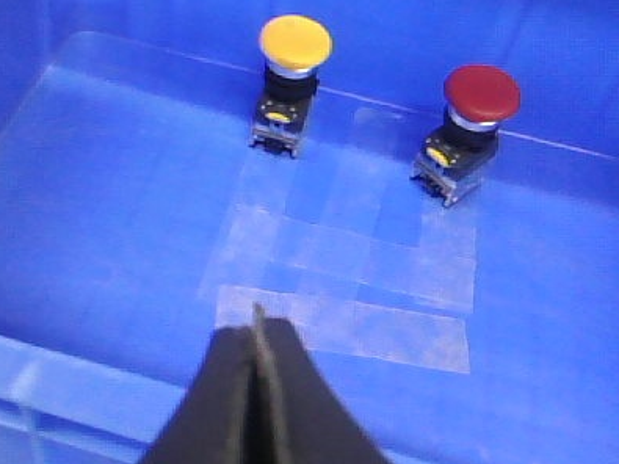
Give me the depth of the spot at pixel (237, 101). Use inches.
Depth: 18.7 in.
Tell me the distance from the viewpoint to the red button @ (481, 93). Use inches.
Somewhere near 15.7 in.
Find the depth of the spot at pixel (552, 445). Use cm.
About 37.8 cm.
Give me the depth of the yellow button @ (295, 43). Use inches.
It's roughly 15.8 in from the lens.
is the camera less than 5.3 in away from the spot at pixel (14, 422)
No
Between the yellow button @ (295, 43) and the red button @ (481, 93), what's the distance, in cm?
9.9 cm or so.
